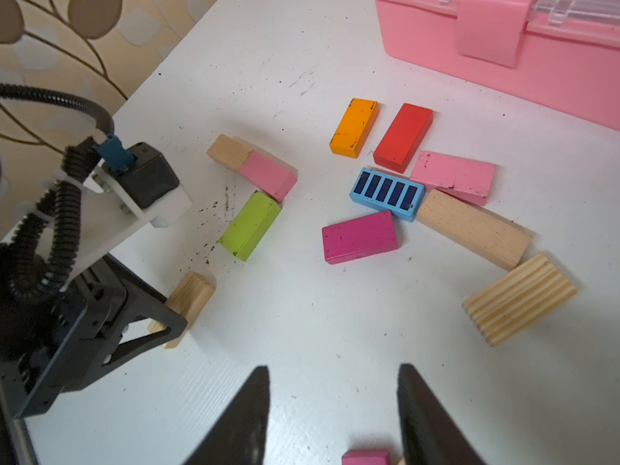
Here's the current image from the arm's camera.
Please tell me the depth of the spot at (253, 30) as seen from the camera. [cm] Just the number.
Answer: 43.1
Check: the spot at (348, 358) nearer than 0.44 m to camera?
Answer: yes
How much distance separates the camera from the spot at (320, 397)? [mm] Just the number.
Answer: 205
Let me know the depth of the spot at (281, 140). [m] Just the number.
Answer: 0.319
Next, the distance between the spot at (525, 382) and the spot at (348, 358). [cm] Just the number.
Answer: 11.3
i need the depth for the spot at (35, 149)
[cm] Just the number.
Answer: 50.4
